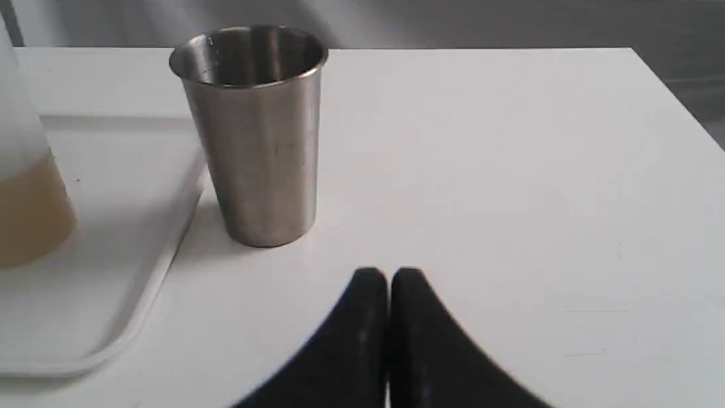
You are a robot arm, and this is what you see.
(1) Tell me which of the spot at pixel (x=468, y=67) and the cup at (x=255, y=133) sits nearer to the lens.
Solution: cup at (x=255, y=133)
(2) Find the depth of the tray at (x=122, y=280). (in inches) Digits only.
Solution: 14.1
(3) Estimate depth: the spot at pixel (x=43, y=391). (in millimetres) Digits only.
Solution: 297
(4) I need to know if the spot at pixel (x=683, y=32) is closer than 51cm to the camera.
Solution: No
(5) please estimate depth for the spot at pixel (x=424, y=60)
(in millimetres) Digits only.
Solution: 641
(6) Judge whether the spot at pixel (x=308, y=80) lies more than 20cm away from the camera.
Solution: Yes
